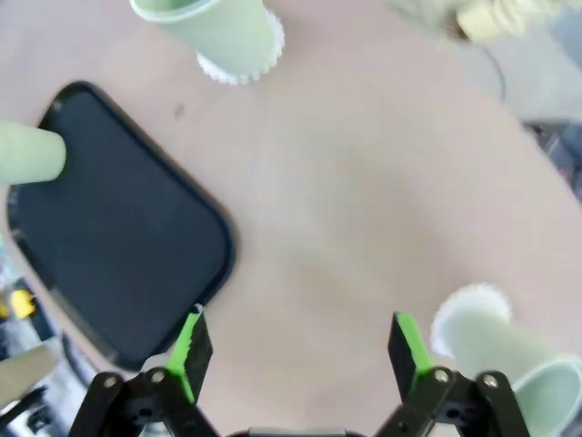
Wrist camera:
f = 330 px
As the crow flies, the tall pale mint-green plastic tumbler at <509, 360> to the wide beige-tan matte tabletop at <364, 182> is 20.5 cm.
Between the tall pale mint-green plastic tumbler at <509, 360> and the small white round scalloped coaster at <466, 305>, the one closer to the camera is the tall pale mint-green plastic tumbler.
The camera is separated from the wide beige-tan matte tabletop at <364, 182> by 31.2 cm.
